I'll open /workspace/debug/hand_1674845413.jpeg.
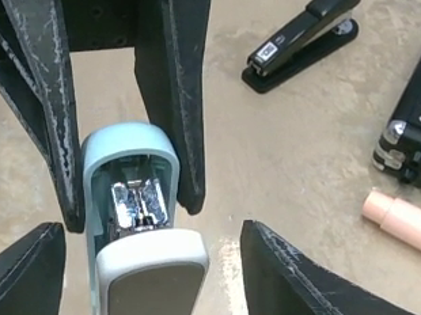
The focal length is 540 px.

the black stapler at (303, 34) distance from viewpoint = 22.3 in
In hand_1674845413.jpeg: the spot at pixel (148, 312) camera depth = 5.7 in
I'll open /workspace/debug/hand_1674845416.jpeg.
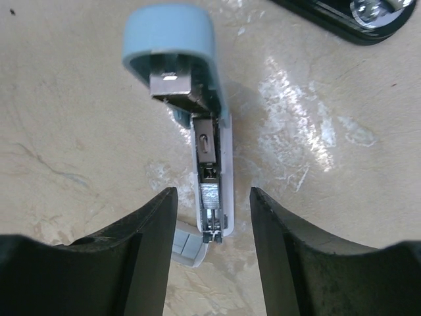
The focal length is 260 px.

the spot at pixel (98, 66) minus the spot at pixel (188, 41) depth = 4.5 in
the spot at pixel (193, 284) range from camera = 9.5 in
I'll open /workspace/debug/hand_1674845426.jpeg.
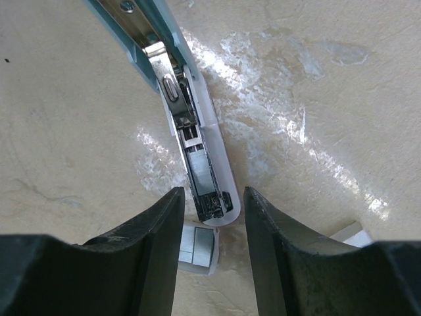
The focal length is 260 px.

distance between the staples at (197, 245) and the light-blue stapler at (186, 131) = 3.0 in
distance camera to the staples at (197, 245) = 6.9 in
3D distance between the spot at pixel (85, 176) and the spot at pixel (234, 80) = 5.3 in
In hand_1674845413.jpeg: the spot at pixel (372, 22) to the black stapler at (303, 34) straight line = 5.1 in
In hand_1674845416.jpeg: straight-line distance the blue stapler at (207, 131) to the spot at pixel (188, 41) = 3.1 in
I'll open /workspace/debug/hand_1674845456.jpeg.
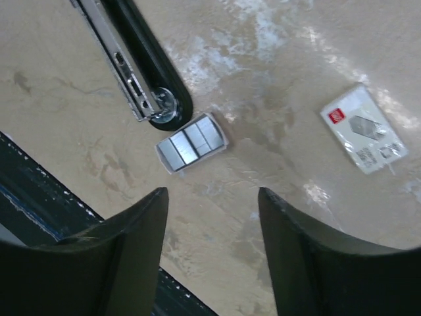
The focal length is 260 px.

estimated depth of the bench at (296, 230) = 3.3 in
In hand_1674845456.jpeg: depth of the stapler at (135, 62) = 7.3 in
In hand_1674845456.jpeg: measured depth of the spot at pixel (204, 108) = 8.3 in
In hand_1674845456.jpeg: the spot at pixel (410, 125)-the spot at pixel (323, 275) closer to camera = The spot at pixel (323, 275)
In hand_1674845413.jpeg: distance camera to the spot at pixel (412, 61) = 24.1 in
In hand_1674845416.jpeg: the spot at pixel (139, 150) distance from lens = 7.9 in
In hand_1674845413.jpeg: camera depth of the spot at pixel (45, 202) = 19.6 in
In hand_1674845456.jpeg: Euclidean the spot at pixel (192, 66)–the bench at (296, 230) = 6.3 in
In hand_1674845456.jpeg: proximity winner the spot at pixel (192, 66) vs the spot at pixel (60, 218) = The spot at pixel (192, 66)
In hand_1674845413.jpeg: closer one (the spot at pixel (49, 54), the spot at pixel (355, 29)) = The spot at pixel (49, 54)
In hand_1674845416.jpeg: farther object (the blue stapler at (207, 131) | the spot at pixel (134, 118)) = The spot at pixel (134, 118)
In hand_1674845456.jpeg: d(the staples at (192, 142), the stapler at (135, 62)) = 2.9 in
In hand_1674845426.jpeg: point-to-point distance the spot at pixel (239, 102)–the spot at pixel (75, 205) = 5.8 in
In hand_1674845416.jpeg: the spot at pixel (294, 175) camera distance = 7.7 in
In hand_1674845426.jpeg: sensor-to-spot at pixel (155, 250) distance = 3.1 in
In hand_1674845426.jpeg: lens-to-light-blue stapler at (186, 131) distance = 6.1 in
